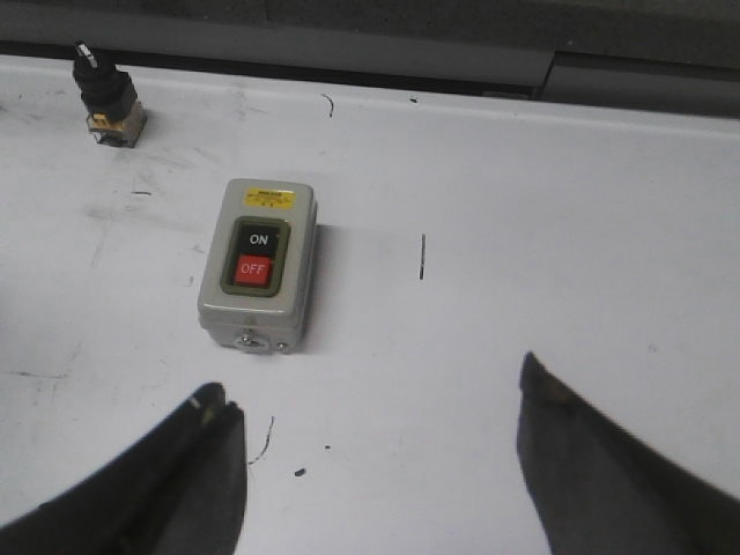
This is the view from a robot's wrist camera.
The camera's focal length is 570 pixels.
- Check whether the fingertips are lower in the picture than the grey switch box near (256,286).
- Yes.
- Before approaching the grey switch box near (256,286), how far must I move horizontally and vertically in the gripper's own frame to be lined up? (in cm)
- The sideways and vertical offset from the gripper's axis to the grey switch box near (256,286) is 6.6 centimetres to the left and 5.2 centimetres down.
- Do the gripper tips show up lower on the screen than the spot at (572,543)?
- No.
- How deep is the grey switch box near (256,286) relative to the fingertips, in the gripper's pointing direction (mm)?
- For the fingertips to be even with the grey switch box near (256,286), the arm must advance 194 millimetres.
